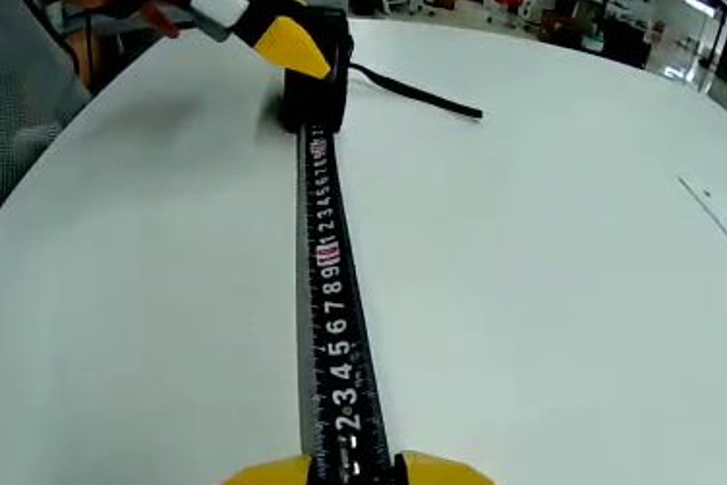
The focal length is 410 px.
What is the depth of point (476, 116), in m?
0.32
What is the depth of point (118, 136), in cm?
28.1
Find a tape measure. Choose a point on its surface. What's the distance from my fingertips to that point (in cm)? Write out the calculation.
Where the fingertips would meet: pixel (372, 450), depth ≈ 12.5 cm
Tape measure: pixel (352, 456), depth ≈ 11.7 cm
Forward = object depth − fingertip depth = 11.7 − 12.5 = -0.8 cm
Right of the fingertips ≈ -0.6 cm
Down from the fingertips ≈ -0.2 cm
Total distance = √(forward² + right² + down²) = √((-0.8)² + (-0.6)² + (-0.2)²) = 1.0 cm
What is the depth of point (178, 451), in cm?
12.5
